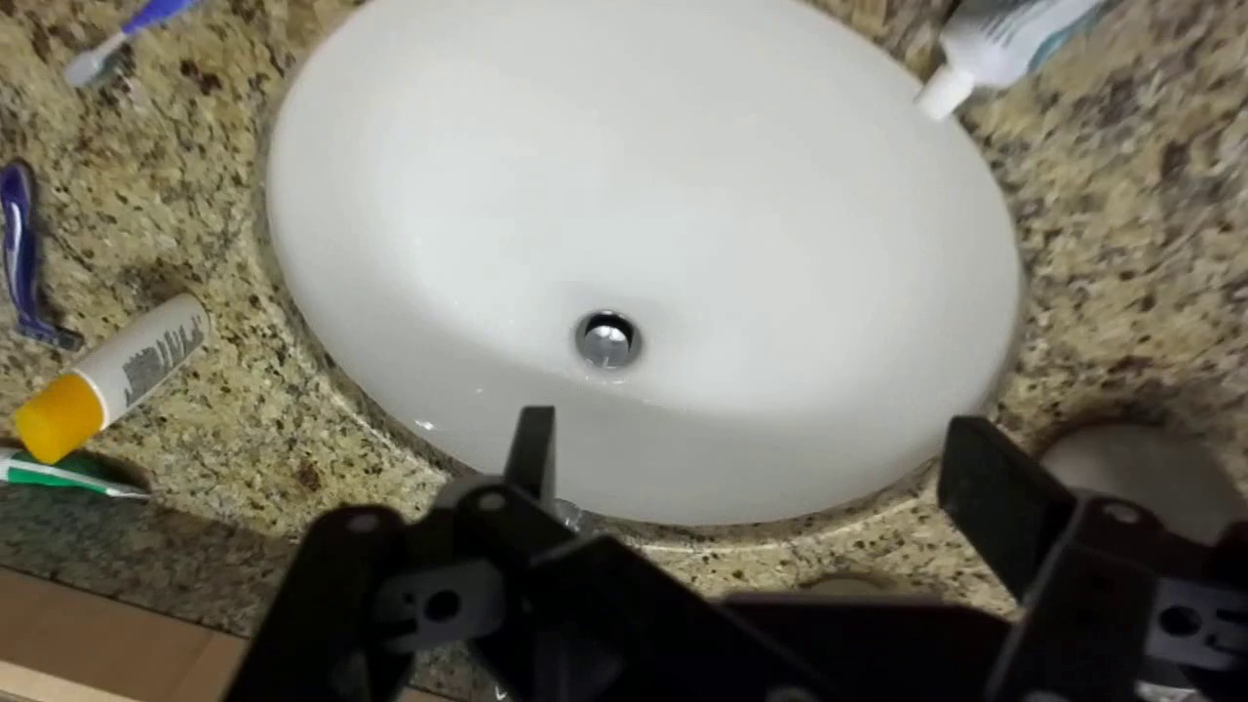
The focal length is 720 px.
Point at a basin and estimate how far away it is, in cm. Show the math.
Position in the image: (630, 215)
Edges: (279, 262), (1019, 262)
Apparent span = 1019 - 279 = 740 px
Real span: about 38.9 cm
Distance from the camera = focal length * real span / apparent span = 720 * 38.9 / 740 = 37.8 cm
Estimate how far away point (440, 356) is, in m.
0.44
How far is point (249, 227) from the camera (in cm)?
39.6
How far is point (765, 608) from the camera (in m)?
0.10
